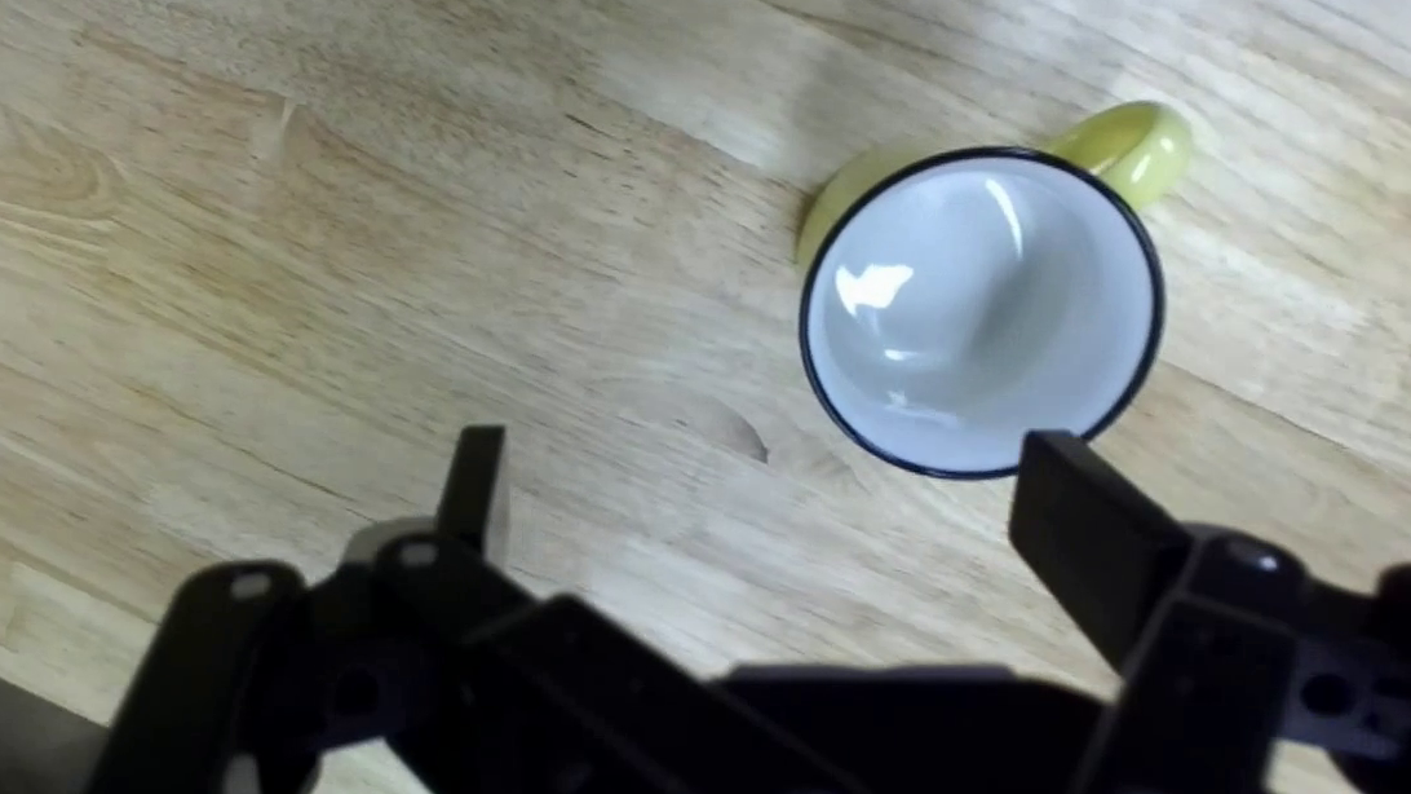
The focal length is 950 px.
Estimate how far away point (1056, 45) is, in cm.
31.8
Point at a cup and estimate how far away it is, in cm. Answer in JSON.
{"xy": [980, 311], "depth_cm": 33.9}
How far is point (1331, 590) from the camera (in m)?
0.118
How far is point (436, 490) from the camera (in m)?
0.401
